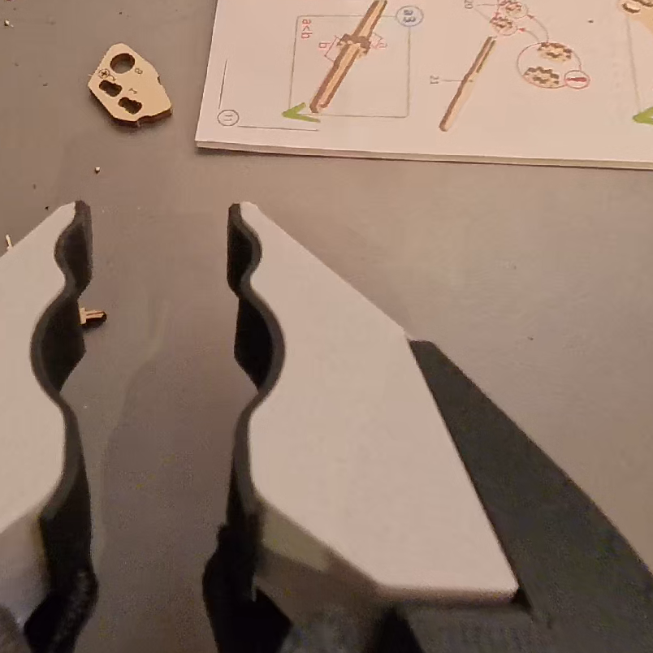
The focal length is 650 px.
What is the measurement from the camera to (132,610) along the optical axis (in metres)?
0.147

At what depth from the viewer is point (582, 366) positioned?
0.177 meters

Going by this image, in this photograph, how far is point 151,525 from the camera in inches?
6.02

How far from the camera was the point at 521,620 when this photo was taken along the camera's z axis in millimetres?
70

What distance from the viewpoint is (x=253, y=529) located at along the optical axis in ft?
0.245

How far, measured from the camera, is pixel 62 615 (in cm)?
14.4

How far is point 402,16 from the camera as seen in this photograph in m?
0.206

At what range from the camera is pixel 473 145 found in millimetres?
194

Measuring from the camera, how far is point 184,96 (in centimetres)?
19.4
